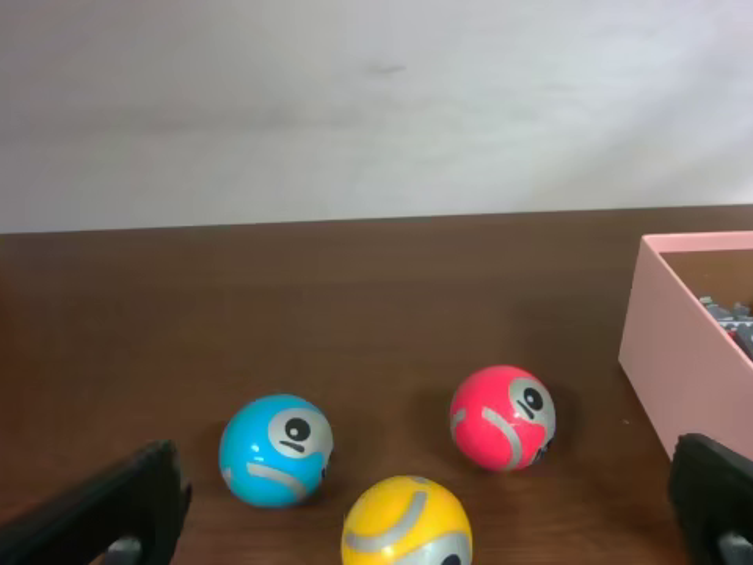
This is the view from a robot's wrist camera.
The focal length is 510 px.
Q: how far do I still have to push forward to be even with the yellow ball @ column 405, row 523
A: around 7.4 cm
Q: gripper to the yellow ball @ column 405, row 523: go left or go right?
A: left
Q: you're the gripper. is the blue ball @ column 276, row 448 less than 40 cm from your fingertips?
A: yes
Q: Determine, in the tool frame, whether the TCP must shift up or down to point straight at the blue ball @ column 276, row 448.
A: down
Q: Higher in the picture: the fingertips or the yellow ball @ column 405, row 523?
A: the fingertips
